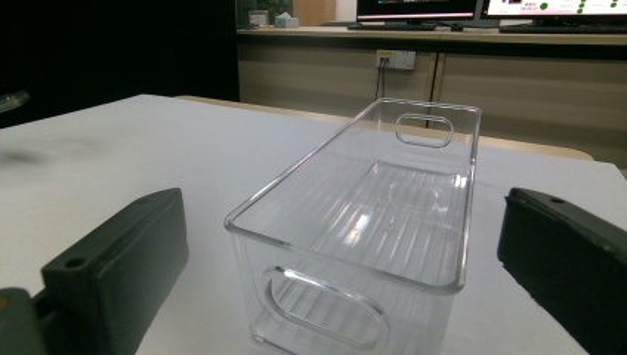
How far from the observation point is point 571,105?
1243 mm

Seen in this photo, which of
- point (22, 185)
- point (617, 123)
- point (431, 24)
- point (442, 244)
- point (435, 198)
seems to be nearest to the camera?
point (442, 244)

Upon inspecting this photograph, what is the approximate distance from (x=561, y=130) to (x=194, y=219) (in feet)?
5.001

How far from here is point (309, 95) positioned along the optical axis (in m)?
1.712

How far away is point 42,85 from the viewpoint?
92.7 cm

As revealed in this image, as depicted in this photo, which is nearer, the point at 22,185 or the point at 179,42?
the point at 22,185

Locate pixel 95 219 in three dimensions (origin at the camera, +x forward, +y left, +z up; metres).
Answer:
(0.273, 0.186, -0.037)

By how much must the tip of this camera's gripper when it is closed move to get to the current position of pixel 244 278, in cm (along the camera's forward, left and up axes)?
(3.9, 4.1, -4.2)

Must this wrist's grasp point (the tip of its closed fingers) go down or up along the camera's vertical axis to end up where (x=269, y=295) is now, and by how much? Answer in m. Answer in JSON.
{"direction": "down", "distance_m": 0.048}

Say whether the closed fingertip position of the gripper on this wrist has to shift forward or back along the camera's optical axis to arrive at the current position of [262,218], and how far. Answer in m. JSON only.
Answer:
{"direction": "forward", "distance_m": 0.057}

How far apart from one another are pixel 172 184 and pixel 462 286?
299 millimetres

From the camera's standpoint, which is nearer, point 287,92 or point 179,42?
point 179,42

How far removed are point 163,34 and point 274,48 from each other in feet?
1.786

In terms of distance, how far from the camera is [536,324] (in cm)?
17.8

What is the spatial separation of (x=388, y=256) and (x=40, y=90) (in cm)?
113.2

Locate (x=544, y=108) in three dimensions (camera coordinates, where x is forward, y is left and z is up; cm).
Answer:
(128.8, -93.7, 27.5)

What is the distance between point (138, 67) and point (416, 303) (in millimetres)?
1444

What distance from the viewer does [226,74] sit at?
1.447 m

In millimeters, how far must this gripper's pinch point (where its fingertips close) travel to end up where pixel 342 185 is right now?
167

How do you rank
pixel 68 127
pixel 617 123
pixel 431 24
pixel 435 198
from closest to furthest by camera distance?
pixel 435 198, pixel 68 127, pixel 617 123, pixel 431 24

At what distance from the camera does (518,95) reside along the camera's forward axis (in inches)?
51.57

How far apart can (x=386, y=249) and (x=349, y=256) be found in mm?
30

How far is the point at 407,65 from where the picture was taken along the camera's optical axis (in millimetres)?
1424

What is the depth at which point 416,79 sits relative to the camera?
145.1 centimetres

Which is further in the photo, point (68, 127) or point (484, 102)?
point (484, 102)

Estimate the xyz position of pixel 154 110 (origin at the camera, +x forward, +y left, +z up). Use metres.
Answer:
(0.578, 0.286, 0.120)

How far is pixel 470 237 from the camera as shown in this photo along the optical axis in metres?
0.246
